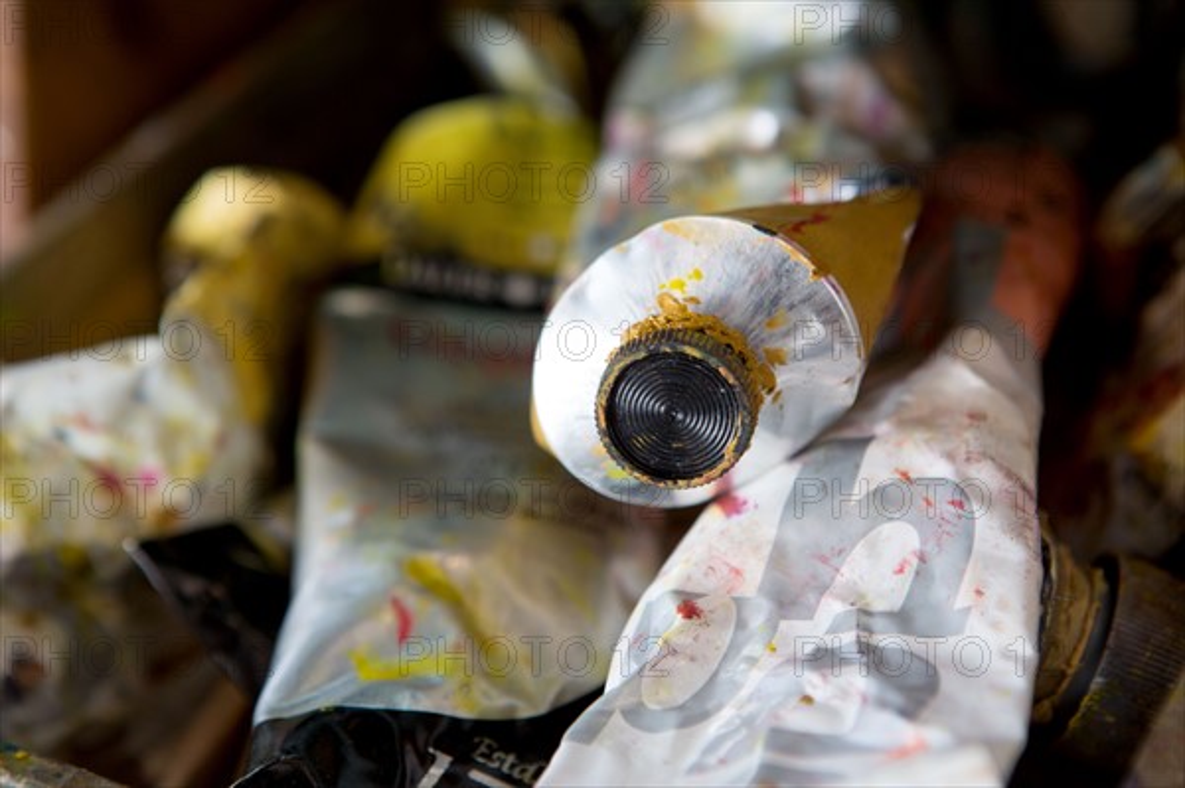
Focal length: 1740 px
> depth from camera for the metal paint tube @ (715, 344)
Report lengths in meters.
0.176 meters.
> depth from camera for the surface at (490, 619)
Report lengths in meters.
0.202 meters.
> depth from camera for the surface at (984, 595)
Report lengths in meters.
0.175 meters.
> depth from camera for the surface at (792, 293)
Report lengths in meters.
0.182 meters.
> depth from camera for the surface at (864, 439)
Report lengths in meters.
0.193 meters.
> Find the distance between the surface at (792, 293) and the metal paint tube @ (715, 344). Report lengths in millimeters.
12 millimeters.
